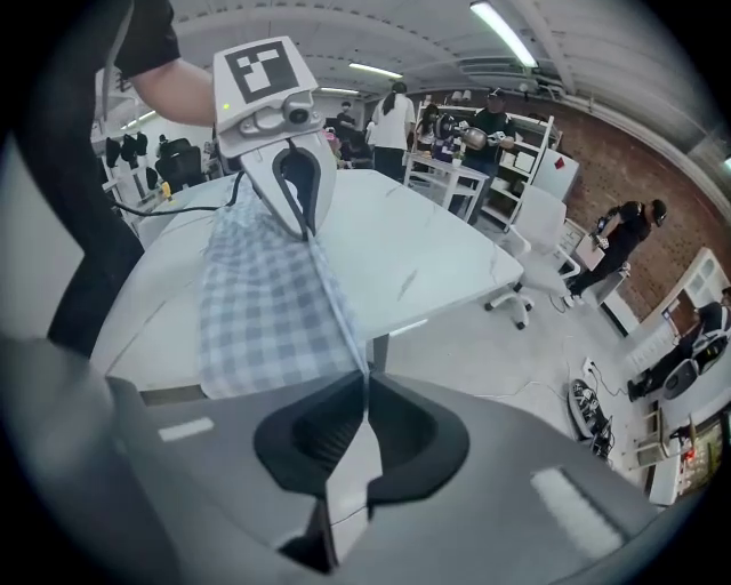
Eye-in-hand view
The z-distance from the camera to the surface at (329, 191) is 168 mm.
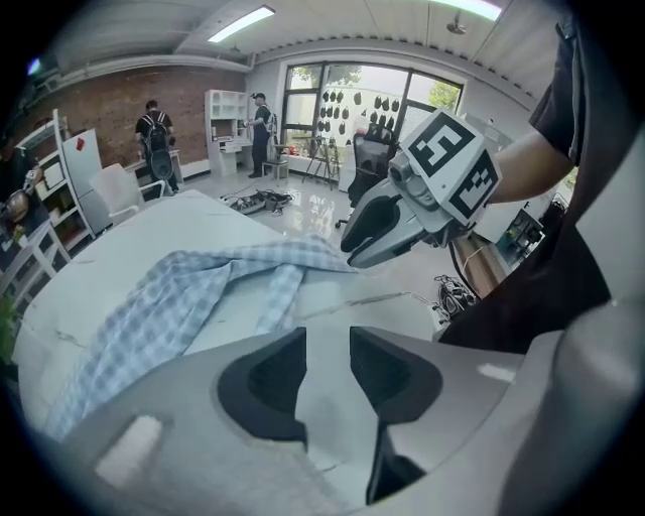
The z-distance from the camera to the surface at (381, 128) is 1121 mm.
